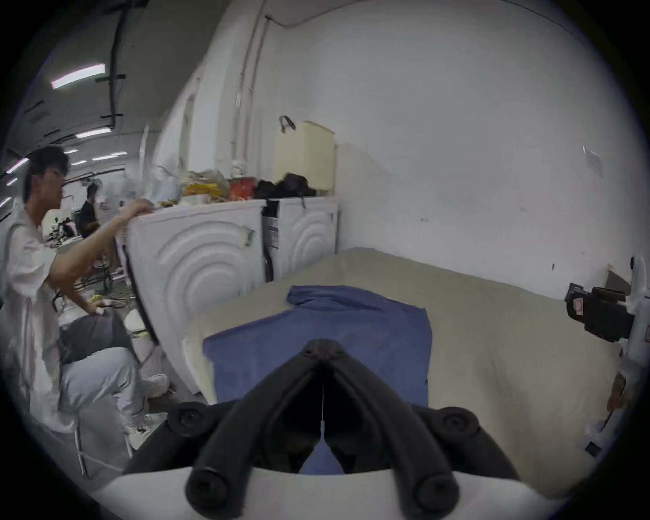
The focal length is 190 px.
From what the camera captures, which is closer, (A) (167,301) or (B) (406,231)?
(A) (167,301)

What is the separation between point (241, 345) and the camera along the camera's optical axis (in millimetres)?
433

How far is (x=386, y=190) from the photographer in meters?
1.21

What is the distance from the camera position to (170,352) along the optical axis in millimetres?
554

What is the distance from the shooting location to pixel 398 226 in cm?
122.8

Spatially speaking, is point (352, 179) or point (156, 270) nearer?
point (156, 270)

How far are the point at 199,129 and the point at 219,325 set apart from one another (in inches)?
78.36

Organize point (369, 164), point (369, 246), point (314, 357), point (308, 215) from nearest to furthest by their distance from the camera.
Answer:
point (314, 357) → point (308, 215) → point (369, 164) → point (369, 246)

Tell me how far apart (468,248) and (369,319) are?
89.8 centimetres

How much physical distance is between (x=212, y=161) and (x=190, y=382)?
1.56m

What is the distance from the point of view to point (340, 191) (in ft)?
4.65

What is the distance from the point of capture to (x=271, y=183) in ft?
3.20

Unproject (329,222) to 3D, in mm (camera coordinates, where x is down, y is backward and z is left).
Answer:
(-258, -1274, -28)

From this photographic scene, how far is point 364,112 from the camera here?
111.6 cm

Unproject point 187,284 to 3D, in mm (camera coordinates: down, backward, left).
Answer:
(84, -577, 500)

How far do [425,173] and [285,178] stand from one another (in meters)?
0.86

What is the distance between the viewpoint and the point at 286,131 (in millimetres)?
1021
